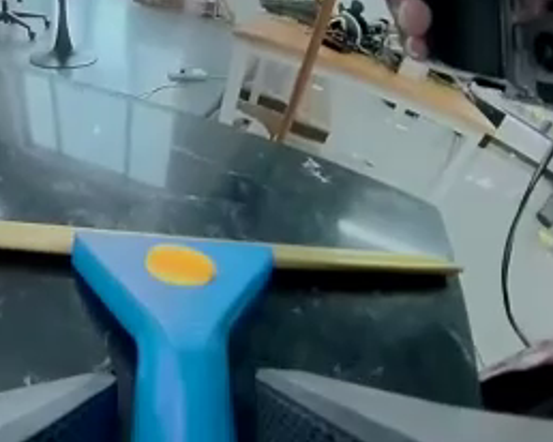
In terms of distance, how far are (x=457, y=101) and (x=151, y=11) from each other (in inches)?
126.37

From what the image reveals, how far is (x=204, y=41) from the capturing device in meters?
2.461

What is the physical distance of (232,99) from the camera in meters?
1.263

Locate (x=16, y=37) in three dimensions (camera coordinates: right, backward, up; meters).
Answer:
(-1.838, -1.666, 1.397)

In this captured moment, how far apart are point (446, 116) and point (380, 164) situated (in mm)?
1159

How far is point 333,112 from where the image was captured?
8.318ft

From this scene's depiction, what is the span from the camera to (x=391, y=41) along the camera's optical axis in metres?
1.192

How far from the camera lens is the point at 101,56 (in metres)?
1.730

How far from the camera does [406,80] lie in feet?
3.764

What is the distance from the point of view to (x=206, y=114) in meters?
1.519

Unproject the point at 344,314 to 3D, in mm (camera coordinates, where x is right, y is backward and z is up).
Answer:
(37, -174, -49)

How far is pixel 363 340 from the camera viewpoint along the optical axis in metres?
0.167

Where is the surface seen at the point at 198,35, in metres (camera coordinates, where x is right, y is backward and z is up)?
(-0.628, -2.586, 1.670)

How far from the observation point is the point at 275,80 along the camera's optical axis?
2137 millimetres
